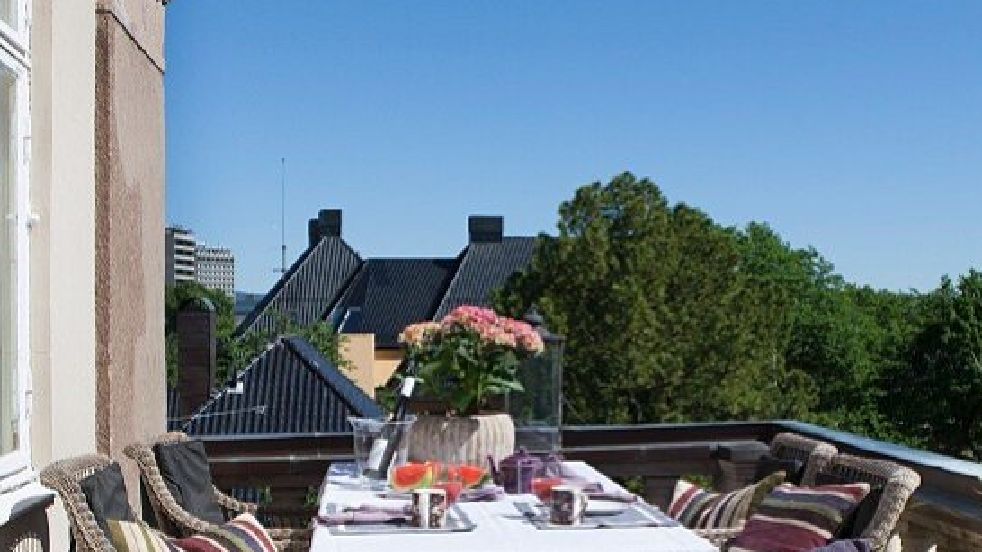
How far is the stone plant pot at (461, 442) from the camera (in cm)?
456.2
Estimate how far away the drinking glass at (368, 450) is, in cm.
487.5
